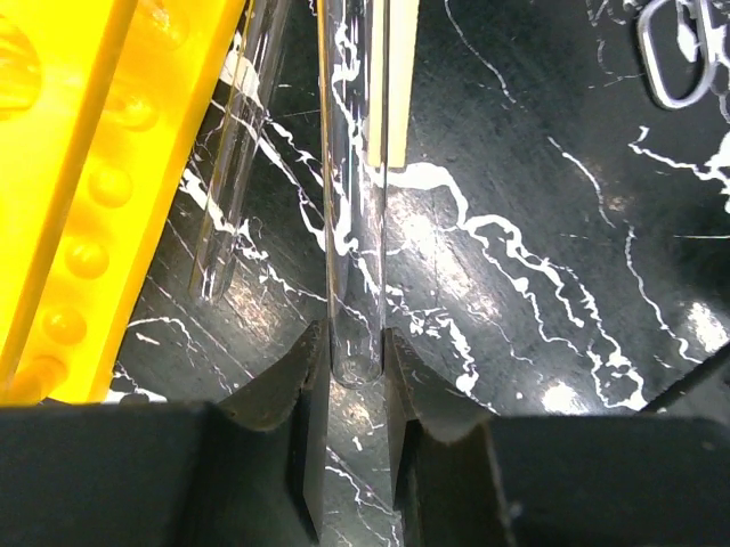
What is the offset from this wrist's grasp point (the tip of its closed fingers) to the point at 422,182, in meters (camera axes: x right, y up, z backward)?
(0.027, 0.061, -0.048)

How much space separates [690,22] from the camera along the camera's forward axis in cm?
18.8

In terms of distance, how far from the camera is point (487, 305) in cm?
21.4

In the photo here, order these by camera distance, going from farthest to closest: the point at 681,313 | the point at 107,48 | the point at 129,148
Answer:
the point at 681,313 > the point at 129,148 > the point at 107,48

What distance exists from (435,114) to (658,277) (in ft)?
0.452

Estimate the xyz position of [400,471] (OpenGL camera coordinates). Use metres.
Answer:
(0.007, -0.038, -0.088)

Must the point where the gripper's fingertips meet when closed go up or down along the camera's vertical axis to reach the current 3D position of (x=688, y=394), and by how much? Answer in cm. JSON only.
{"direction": "down", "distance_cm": 4.3}

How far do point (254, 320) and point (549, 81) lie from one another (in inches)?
6.62

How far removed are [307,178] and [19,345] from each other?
0.387 ft

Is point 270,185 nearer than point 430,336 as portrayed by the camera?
Yes

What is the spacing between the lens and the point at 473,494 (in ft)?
0.159

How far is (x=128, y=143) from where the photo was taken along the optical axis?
0.557 ft

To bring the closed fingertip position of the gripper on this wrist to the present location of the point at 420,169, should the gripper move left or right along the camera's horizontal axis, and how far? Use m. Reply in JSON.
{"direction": "right", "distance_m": 0.025}

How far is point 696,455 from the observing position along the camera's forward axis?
33 mm

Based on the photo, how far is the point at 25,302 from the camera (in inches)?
4.28

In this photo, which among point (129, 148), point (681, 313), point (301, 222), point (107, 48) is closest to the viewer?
point (107, 48)

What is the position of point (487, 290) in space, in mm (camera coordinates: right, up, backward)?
(58, -6, -212)

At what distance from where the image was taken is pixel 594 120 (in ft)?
0.643

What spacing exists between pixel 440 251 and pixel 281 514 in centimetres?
15.8

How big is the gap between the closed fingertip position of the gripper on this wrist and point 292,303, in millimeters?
65

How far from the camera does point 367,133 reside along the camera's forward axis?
4.74 inches

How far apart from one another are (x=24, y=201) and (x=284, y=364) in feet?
0.228

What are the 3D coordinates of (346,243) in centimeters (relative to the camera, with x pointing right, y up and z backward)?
(-0.6, 1.0, -13.1)

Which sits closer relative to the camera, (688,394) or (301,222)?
(301,222)

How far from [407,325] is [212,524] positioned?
0.591 feet

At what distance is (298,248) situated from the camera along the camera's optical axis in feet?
0.655

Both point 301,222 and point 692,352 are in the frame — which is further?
point 692,352
